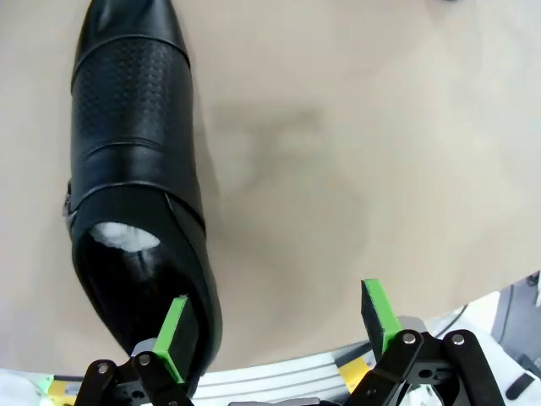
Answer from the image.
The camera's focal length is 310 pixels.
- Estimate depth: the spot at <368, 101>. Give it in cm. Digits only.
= 21.9
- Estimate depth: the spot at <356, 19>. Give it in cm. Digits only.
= 20.2
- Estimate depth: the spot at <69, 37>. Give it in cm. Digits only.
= 17.0
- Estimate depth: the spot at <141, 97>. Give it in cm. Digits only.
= 13.9
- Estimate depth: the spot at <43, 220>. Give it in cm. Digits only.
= 19.9
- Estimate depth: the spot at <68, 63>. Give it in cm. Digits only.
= 17.5
